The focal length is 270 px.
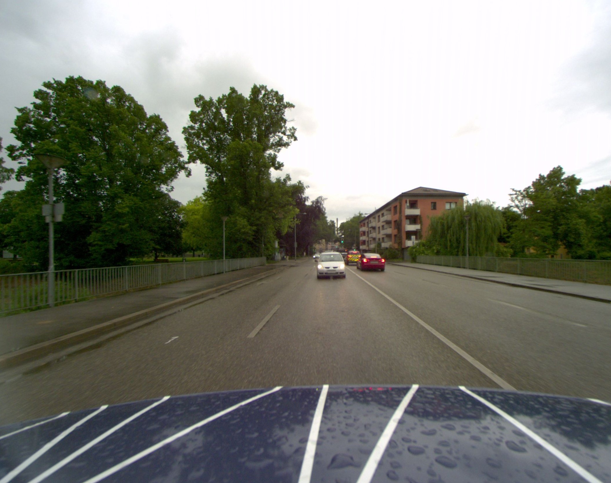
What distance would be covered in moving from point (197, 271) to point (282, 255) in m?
33.6

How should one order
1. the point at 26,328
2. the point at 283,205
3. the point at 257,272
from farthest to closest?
the point at 283,205, the point at 257,272, the point at 26,328

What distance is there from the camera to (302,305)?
819 centimetres

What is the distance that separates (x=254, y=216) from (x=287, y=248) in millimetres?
25630

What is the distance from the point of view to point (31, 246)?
93.3 ft

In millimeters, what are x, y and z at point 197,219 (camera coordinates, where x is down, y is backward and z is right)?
(-3521, -46163, -17940)

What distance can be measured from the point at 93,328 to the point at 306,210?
51.7 metres

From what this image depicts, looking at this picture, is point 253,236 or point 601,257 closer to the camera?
point 253,236

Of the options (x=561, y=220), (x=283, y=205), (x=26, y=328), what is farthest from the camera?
(x=561, y=220)

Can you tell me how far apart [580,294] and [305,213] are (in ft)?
172

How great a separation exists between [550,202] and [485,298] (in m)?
36.3

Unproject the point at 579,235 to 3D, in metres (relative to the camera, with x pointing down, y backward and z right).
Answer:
(-0.73, -31.15, 35.06)

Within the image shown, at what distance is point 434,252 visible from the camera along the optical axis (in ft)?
105

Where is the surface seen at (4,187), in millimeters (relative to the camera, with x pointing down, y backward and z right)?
(-8663, -47961, -48931)

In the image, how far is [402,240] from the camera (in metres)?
46.3

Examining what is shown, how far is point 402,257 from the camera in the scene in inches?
1852

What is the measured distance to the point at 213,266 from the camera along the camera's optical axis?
1843cm

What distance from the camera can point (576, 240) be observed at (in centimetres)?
3150

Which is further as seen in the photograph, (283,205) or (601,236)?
(601,236)

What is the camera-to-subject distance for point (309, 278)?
16480mm

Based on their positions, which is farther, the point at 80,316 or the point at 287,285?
the point at 287,285

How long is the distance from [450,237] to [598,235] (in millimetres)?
25006

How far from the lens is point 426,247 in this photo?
33320 millimetres
